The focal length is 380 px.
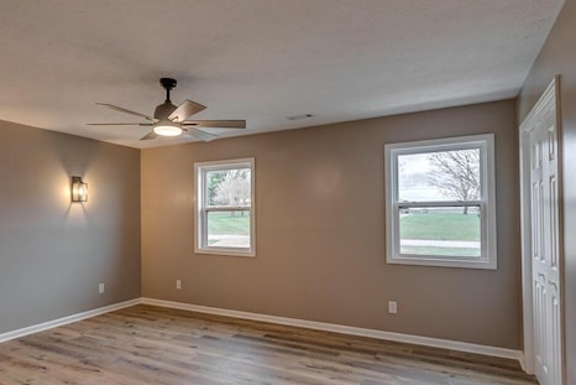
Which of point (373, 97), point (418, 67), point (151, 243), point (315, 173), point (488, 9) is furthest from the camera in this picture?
point (151, 243)

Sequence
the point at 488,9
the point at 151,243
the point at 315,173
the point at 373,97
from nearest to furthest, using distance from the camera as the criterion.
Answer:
the point at 488,9
the point at 373,97
the point at 315,173
the point at 151,243

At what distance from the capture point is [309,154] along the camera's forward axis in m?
4.76

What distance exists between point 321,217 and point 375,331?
1.41 metres

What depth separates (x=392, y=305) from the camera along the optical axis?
4248 mm

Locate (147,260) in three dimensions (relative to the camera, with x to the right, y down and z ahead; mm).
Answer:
(-2220, 1074, 5802)

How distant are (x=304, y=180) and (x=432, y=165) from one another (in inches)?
56.6

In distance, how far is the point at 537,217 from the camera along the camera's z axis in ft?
10.4

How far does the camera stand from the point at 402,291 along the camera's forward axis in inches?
166

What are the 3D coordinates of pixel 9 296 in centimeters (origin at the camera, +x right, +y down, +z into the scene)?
(-316, 118, 402)

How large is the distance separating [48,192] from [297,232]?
3.13 metres

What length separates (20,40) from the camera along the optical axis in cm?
231

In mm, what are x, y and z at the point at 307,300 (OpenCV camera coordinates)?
(225, 1327, 4675)

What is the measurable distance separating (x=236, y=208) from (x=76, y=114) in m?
2.31

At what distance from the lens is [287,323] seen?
475cm

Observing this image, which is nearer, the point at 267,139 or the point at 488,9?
the point at 488,9

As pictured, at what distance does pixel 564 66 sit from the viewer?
2.24 meters

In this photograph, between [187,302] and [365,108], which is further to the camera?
[187,302]

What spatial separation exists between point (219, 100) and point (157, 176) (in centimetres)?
258

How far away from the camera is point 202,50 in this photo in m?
2.58

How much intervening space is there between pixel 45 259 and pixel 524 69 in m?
5.28

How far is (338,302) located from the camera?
451cm

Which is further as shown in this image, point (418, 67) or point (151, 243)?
point (151, 243)
